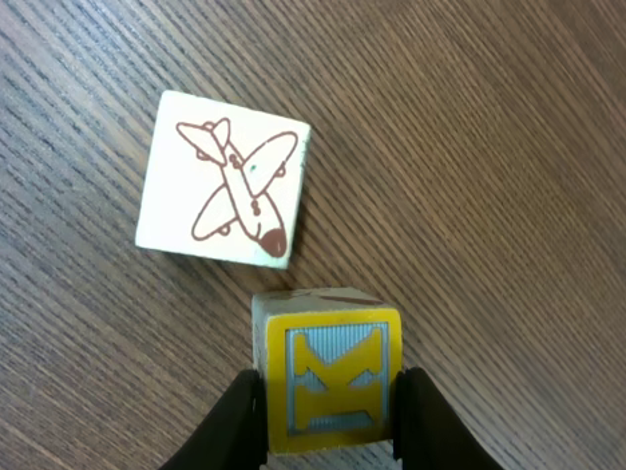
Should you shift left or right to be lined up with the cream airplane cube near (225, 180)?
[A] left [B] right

[A]

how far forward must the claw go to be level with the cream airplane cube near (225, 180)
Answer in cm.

1.0 centimetres

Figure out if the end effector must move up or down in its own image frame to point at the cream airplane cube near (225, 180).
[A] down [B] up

[B]

